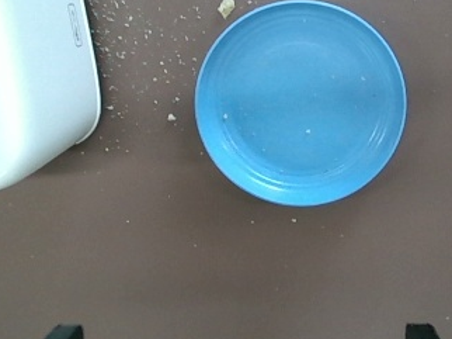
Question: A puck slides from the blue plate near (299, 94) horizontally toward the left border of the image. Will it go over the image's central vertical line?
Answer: yes

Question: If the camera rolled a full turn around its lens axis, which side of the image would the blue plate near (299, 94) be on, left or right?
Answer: right

